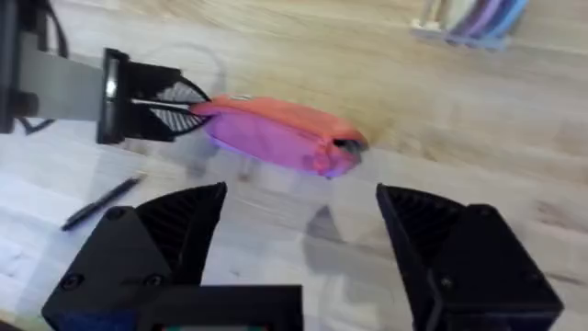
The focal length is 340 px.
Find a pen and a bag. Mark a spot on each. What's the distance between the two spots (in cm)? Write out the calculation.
Pen: at (101, 202), depth: about 50.2 cm
Bag: at (275, 133), depth: about 39.5 cm
Offset across the image: about 28.3 cm
Depth offset = 50.2 - 39.5 = 10.7 cm
Total distance = sqrt(offset across the image^2 + depth offset^2) = sqrt(28.3^2 + 10.7^2) = 30.3 cm
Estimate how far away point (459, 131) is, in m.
0.437
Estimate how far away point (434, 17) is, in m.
0.464
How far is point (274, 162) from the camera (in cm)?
42.3
